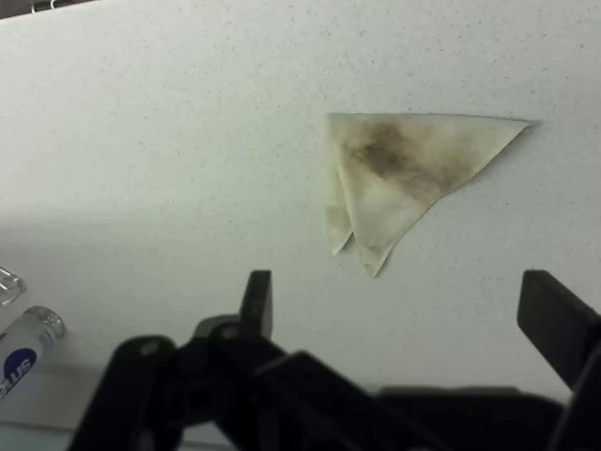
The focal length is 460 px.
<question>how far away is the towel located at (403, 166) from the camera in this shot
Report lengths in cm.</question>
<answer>49.6 cm</answer>
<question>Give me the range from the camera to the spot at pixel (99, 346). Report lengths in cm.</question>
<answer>82.3 cm</answer>
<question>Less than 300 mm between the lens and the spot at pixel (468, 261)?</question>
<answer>No</answer>
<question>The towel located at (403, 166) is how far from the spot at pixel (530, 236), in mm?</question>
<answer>173 mm</answer>
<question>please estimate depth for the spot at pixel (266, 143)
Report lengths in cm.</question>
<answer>54.3 cm</answer>
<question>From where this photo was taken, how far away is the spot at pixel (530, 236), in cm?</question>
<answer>52.4 cm</answer>
